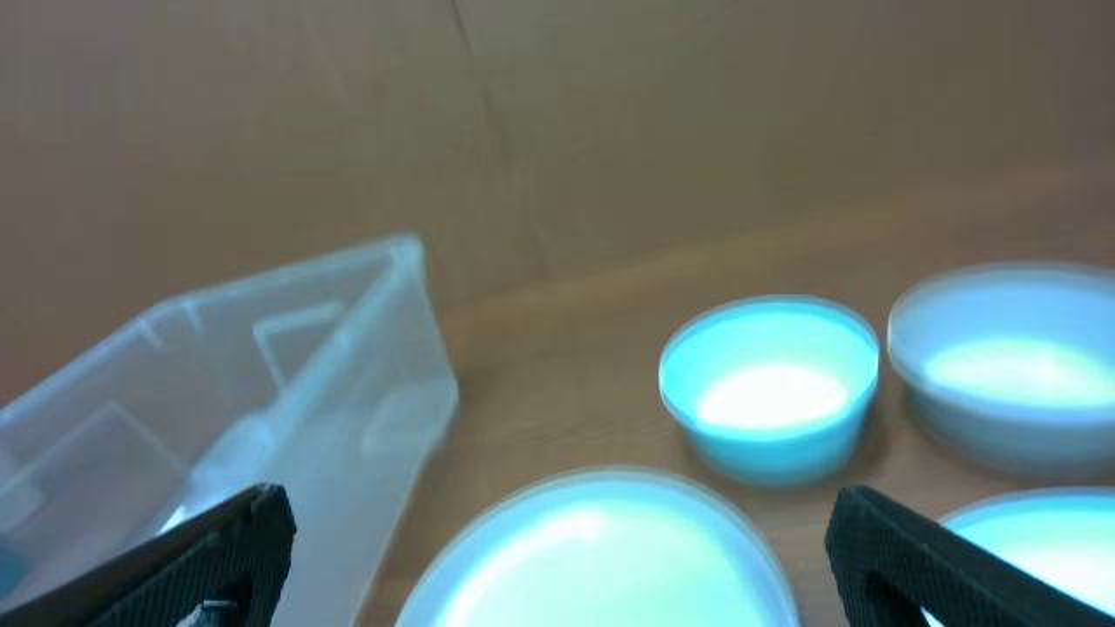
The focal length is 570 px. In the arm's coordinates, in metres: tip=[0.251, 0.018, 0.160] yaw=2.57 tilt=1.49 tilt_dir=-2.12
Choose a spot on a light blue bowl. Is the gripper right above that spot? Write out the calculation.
Light blue bowl: pixel (769, 366)
Where the gripper would land: below the image
Gap right in the image: about 0.095 m
Gap up in the image: about 0.251 m
Image right, in the arm's axes = (cos(yaw), sin(yaw)) = (cos(2.57), sin(2.57)) = (-0.841, 0.541)
Image up, in the arm's axes = (-sin(yaw), cos(yaw)) = (-0.541, -0.841)
Move = gap right * image right + gap up * image up = 0.095 * (-0.841, 0.541) + 0.251 * (-0.541, -0.841) = (-0.216, -0.160) m
Goal = tip + move = (0.251, 0.018) + (-0.216, -0.160) = (0.035, -0.142) m
Length of the move = sqrt((-0.216)^2 + (-0.160)^2) = 0.269 m
Lined up (within 0.02 m)? 0.269 >= 0.02, so no
